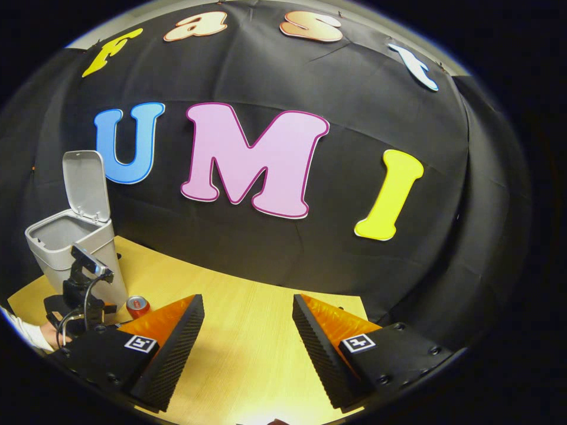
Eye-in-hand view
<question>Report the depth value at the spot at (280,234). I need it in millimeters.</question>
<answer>about 517 millimeters</answer>
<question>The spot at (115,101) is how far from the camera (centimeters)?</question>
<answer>about 31.1 centimeters</answer>
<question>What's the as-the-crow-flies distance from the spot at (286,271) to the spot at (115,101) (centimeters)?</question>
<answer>about 85.9 centimeters</answer>
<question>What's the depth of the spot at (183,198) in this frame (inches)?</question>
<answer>about 18.5 inches</answer>
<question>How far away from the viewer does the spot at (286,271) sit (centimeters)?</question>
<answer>about 58.2 centimeters</answer>
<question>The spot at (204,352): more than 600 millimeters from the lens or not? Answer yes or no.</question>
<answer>no</answer>
